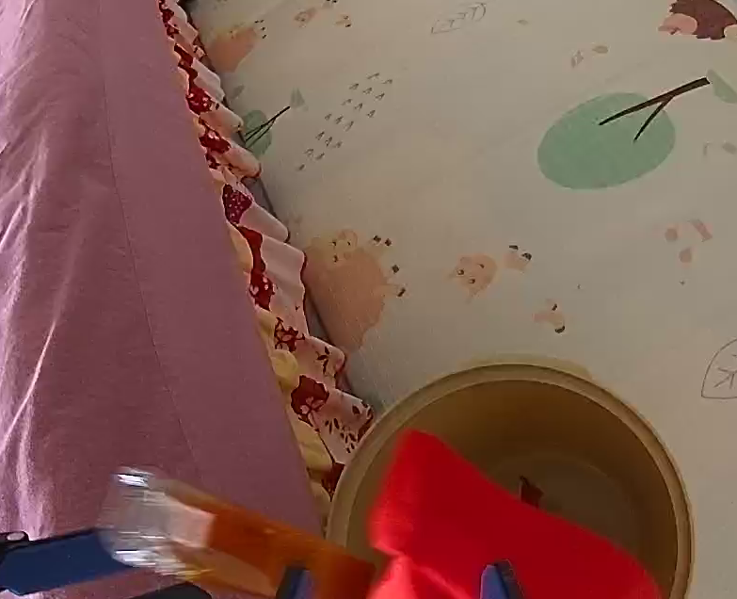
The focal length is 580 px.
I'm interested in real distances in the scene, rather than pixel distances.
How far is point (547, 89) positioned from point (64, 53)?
0.67 metres

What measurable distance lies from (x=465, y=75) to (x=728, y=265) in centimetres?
51.8

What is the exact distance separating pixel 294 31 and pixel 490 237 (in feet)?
2.35

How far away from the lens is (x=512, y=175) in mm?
807

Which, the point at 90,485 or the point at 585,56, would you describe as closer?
the point at 90,485

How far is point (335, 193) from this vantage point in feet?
3.04

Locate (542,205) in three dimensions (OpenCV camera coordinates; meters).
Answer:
(0.235, -0.136, 0.769)

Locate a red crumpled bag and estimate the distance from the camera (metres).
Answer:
(454,556), 0.166 metres

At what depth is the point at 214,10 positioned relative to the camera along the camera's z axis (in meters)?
1.38

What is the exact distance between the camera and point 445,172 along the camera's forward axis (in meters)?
0.85

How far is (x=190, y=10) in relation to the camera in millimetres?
1442

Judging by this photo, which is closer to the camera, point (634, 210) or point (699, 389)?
point (699, 389)

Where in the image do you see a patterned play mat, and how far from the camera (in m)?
[585, 113], 0.796 m

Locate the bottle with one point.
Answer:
(218,532)

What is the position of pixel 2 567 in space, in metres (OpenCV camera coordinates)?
(-0.125, 0.081, 0.149)

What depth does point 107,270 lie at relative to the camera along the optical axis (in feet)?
1.27

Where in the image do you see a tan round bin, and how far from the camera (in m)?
(665, 480), 0.352 m

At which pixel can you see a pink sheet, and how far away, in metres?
(49, 254), 0.361 metres

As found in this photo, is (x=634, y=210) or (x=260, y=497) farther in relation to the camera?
(x=634, y=210)

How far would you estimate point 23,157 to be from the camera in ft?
1.42

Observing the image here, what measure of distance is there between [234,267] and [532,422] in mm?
332

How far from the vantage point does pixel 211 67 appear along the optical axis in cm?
124.8
